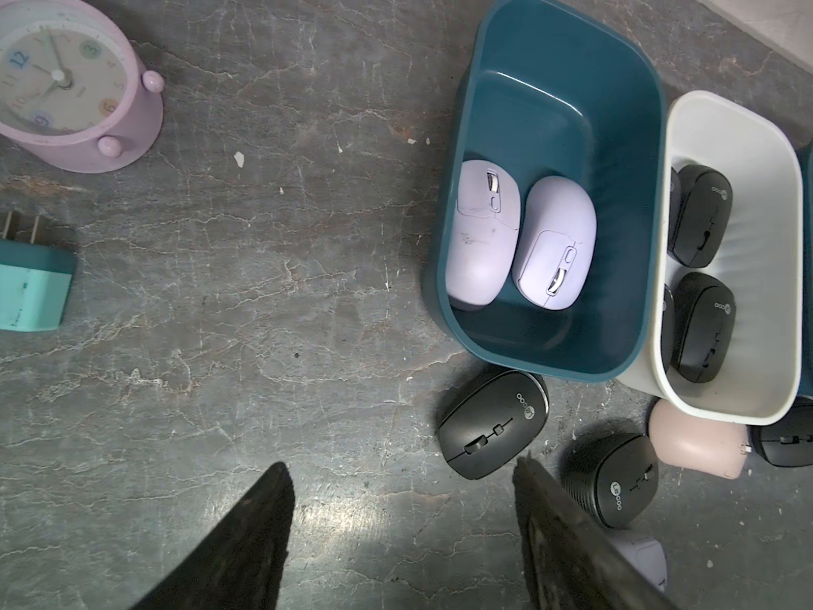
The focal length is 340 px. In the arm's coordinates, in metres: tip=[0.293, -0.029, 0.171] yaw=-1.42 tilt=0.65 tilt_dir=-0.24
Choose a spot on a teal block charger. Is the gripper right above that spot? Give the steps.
Teal block charger: at (8, 285)
Spot straight below the gripper: (344, 394)
Offset right in the picture ~ -0.181 m
Offset up in the picture ~ 0.065 m
Picture right, in the arm's axes = (cos(yaw), sin(yaw)) = (cos(-1.42), sin(-1.42)) = (0.150, -0.989)
Picture up, in the arm's axes = (-sin(yaw), cos(yaw)) = (0.989, 0.150)
Move = offset right * picture right + offset up * picture up = -0.181 * (0.150, -0.989) + 0.065 * (0.989, 0.150) = (0.037, 0.189) m
New position = tip + move = (0.293, -0.029) + (0.037, 0.189) = (0.330, 0.160) m
Length of the move = sqrt(0.037**2 + 0.189**2) = 0.193 m
Lined up (within 0.02 m)? 0.193 >= 0.02, so no
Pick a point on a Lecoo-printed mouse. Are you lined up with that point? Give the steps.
Lecoo-printed mouse: at (613, 483)
Spot straight below the gripper: (344, 394)
Offset right in the picture ~ 0.210 m
Offset up in the picture ~ -0.070 m
Picture right, in the arm's axes = (cos(yaw), sin(yaw)) = (cos(-1.42), sin(-1.42)) = (0.150, -0.989)
Picture up, in the arm's axes = (-sin(yaw), cos(yaw)) = (0.989, 0.150)
Move = offset right * picture right + offset up * picture up = 0.210 * (0.150, -0.989) + (-0.070) * (0.989, 0.150) = (-0.038, -0.218) m
New position = tip + move = (0.293, -0.029) + (-0.038, -0.218) = (0.255, -0.247) m
Length of the move = sqrt((-0.038)**2 + (-0.218)**2) = 0.221 m
Lined up (within 0.02 m)? 0.221 >= 0.02, so no
